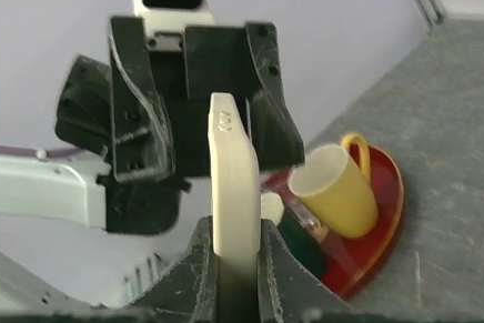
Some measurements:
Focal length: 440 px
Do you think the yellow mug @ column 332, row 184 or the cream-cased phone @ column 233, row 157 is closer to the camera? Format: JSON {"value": "cream-cased phone"}
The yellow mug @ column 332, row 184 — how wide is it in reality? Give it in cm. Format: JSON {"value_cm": 11.3}
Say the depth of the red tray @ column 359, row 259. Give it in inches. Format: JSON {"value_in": 20.5}
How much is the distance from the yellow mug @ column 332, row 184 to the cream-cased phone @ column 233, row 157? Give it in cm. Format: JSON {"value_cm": 38.5}
